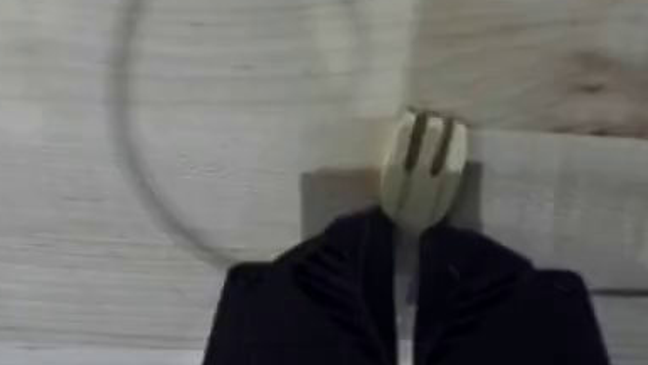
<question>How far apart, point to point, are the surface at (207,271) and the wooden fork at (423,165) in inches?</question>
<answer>3.2</answer>
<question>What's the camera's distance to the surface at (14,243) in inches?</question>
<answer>8.5</answer>
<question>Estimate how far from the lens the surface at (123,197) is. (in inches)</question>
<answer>8.1</answer>
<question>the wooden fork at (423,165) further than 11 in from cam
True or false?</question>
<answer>false</answer>
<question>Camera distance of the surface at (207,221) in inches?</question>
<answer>8.2</answer>
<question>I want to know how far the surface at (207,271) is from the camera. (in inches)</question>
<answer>8.5</answer>
